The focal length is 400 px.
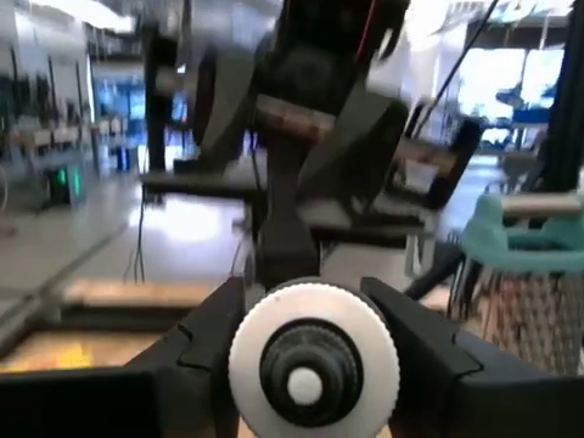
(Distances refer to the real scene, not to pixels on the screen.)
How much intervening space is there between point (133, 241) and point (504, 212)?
11.241 ft

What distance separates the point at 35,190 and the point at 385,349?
4990 mm

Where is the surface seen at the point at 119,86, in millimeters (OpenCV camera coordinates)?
(-2075, -1588, 4620)

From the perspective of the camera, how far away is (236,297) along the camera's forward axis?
9.0 cm

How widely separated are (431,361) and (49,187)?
4.982m

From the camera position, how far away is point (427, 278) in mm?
556

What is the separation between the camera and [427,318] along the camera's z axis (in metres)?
0.081

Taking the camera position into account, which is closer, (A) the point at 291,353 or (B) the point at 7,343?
(A) the point at 291,353

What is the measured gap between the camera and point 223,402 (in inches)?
2.49

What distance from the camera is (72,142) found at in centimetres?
443.4

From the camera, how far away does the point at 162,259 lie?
9.804ft

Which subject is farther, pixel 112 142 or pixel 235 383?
pixel 112 142

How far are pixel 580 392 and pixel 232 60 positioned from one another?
0.196 metres

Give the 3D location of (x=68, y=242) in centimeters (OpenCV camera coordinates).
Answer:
(-195.8, 20.8, 332.4)

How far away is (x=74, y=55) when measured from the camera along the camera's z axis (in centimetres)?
433.5

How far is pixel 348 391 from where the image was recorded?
61mm

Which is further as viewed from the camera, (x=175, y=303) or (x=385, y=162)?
(x=175, y=303)

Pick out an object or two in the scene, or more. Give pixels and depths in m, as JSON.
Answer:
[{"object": "bottle", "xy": [314, 358], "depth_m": 0.061}]
